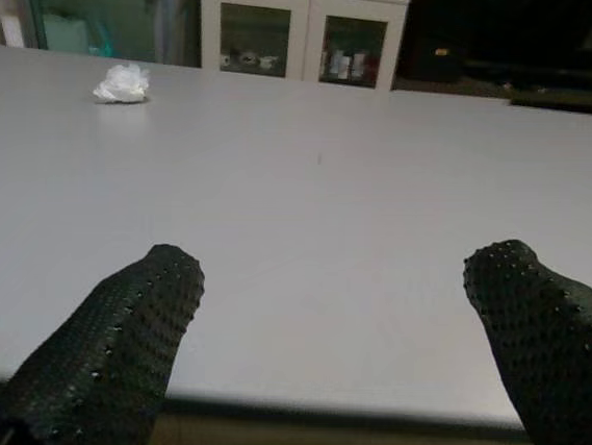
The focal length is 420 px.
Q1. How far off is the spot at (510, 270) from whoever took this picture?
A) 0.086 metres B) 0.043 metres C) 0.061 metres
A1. A) 0.086 metres

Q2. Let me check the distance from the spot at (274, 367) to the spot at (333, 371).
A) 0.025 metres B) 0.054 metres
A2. A) 0.025 metres

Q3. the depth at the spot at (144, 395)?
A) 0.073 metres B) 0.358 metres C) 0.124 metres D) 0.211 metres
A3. A) 0.073 metres

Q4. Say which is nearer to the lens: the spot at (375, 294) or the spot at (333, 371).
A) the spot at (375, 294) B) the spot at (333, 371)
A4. B) the spot at (333, 371)

